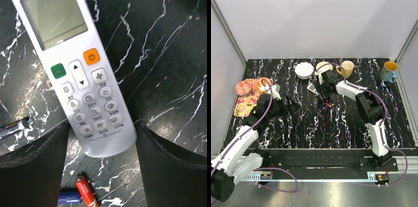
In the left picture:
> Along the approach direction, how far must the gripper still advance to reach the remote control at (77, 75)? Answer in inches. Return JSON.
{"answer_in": 0.6}
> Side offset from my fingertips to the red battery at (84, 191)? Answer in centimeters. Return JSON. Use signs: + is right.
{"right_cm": -1.7}
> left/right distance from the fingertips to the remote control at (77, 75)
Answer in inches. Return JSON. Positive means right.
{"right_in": -0.7}
